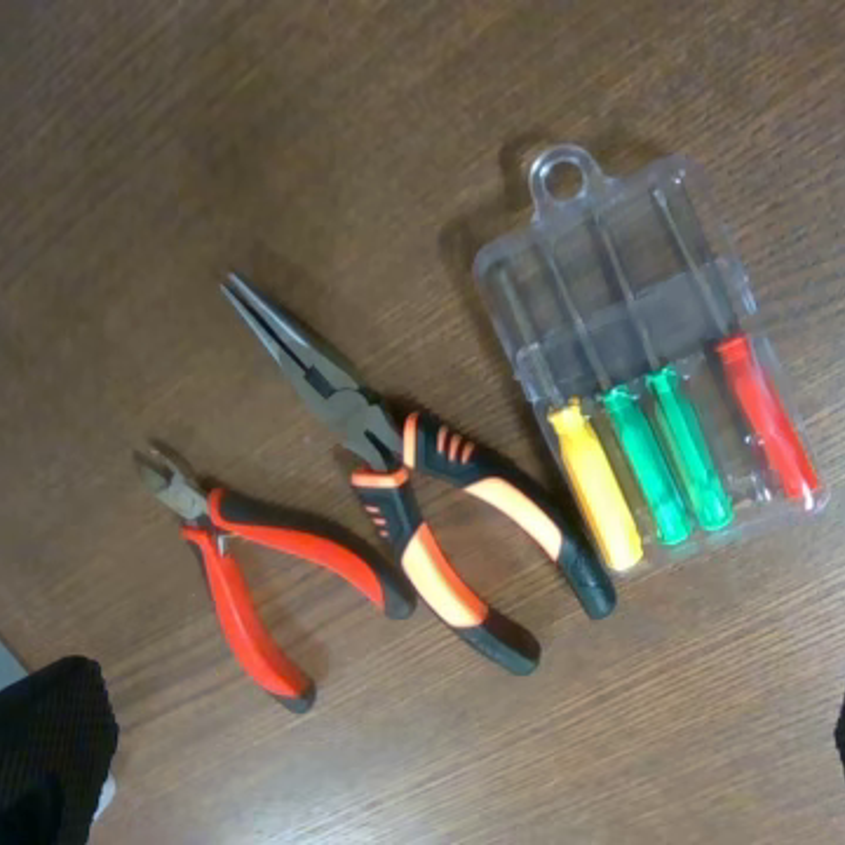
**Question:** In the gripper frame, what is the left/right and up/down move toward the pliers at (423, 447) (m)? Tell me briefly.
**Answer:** Move the gripper 0.017 metres left and 0.040 metres down.

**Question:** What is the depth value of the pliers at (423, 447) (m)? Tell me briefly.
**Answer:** That's 0.247 metres.

